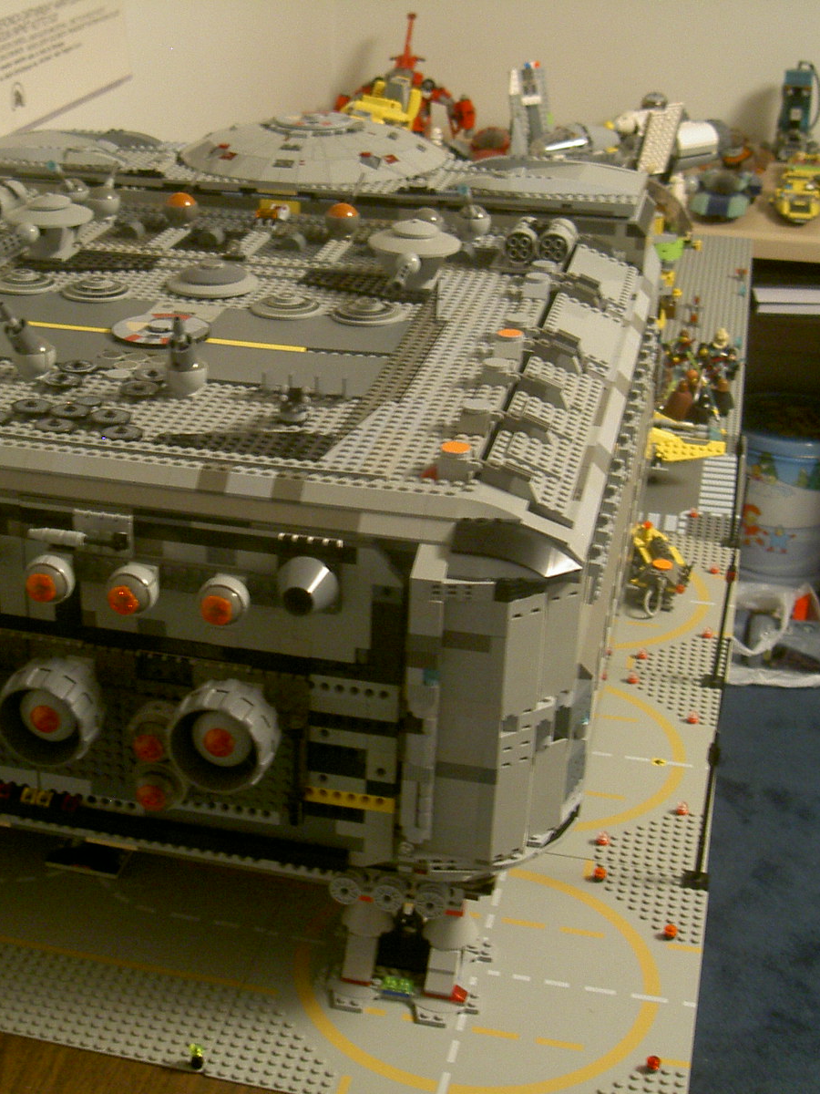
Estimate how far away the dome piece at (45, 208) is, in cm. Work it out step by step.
Endpoints: (7, 215), (93, 213)
Actual size: about 6.4 cm
Size in the image = sqrt((93 - 7)^2 + (215 - 213)^2) = 86 px
Focal length: about 1640 px
Distance = focal length * actual size / size in the image = 1640 * 6.4 / 86 = 122.0 cm
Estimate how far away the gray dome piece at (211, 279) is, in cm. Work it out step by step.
Endpoints: (164, 284), (258, 284)
Actual size: about 6.5 cm
Size in the image = 258 - 164 = 94 px
Distance = focal length * actual size / size in the image = 1640 * 6.5 / 94 = 113.4 cm
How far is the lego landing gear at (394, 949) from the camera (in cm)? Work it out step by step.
Endpoints: (418, 882), (419, 1023)
Actual size: about 8.2 cm
Size in the image = sqrt((419 - 418)^2 + (1023 - 882)^2) = 141 px
Distance = focal length * actual size / size in the image = 1640 * 8.2 / 141 = 95.4 cm
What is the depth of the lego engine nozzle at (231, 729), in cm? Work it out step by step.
Endpoints: (224, 679), (224, 793)
Actual size: about 5.9 cm
Size in the image = 793 - 679 = 114 px
Distance = focal length * actual size / size in the image = 1640 * 5.9 / 114 = 84.9 cm
